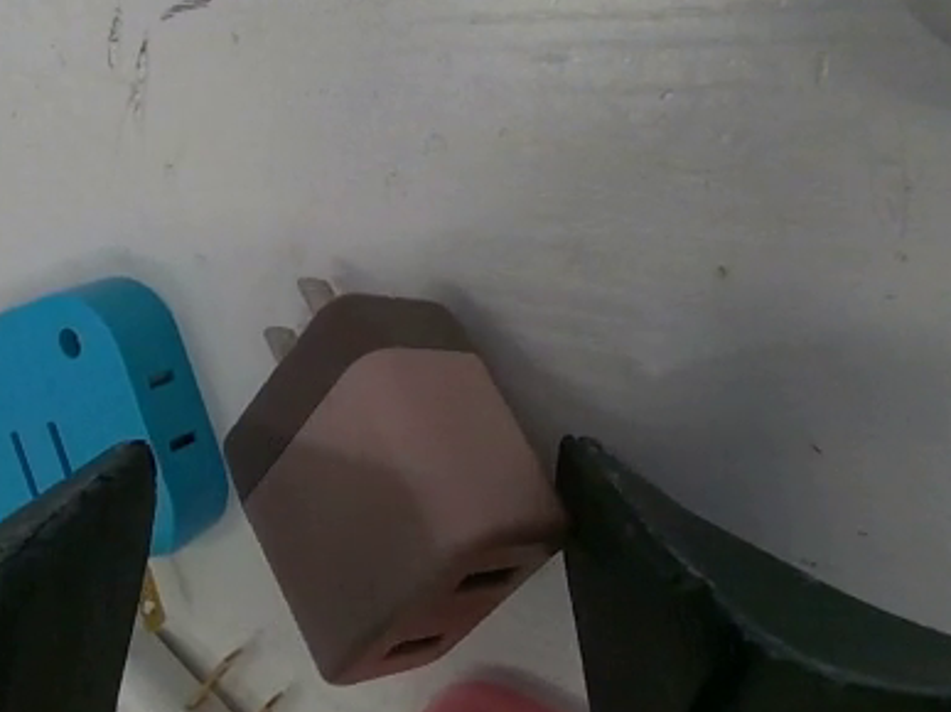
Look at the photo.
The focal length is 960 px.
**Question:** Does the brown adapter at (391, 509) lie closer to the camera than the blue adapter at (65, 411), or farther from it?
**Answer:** Closer

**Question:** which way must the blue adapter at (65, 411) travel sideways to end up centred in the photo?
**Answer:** Right

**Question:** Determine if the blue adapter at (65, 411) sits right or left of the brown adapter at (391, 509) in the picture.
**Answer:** Left

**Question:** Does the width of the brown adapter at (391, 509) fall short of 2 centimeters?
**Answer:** No

